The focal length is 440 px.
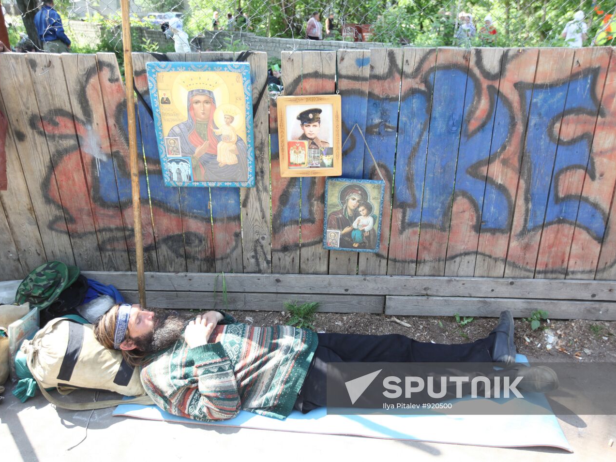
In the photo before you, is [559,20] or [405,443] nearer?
[405,443]

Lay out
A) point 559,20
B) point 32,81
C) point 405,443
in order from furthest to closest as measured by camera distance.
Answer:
point 559,20 > point 32,81 > point 405,443

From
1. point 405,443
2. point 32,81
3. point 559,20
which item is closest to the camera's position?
point 405,443

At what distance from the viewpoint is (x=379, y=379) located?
273 centimetres

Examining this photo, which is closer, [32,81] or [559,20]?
[32,81]

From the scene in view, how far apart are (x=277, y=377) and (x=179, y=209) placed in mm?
1409

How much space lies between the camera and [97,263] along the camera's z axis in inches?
135

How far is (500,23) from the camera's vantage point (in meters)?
3.81

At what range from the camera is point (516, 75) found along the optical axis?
2.76 metres

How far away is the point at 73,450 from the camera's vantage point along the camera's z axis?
2434 mm

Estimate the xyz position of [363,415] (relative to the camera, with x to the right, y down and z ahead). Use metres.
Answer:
(0.33, 1.11, 2.64)

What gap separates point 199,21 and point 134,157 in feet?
12.7

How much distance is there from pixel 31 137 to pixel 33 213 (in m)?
0.59

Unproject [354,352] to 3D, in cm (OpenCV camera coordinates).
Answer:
(31, 81, 290)

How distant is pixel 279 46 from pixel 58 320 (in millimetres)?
8235

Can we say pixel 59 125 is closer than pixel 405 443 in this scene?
No

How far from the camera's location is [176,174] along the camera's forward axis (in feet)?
10.00

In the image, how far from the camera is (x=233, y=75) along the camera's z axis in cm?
277

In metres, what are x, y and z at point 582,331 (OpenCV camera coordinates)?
(2.04, 0.75, 3.28)

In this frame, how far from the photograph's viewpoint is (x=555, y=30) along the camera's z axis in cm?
538

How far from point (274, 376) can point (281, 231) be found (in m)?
1.07

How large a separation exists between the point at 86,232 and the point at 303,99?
1.94 meters

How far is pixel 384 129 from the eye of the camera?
292cm
